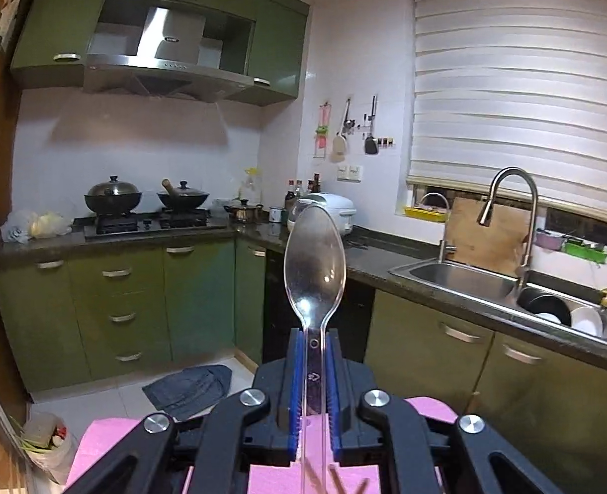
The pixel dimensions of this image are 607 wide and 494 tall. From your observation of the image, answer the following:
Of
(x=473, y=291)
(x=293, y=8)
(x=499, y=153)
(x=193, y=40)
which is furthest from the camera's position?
(x=293, y=8)

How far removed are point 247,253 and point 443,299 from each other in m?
1.014

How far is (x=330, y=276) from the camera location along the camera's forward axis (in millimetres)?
126

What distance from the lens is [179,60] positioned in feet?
4.478

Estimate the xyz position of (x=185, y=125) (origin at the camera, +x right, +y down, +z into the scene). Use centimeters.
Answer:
(-77.3, -79.8, 179.1)

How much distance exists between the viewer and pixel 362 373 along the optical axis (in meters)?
0.090

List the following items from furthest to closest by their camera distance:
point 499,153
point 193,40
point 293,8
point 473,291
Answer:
1. point 293,8
2. point 193,40
3. point 499,153
4. point 473,291

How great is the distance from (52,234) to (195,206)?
0.823 metres

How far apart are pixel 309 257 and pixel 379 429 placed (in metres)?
0.077

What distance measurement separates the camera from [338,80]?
5.599 feet

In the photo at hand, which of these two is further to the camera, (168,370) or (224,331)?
(224,331)

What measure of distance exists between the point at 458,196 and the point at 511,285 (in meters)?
0.518

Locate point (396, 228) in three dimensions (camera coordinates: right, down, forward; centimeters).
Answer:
(47.5, -9.5, 151.0)

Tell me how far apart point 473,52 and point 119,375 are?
242.7 centimetres

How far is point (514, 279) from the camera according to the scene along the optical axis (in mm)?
984

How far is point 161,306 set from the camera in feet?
4.545

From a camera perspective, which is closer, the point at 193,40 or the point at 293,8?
the point at 193,40

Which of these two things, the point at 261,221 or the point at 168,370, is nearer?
the point at 168,370

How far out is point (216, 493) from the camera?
0.140ft

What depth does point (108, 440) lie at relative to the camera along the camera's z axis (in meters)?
0.299

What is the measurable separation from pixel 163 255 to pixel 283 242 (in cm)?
57.5

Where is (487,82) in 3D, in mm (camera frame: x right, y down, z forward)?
(862, -796, 1106)

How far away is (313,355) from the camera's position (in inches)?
4.16
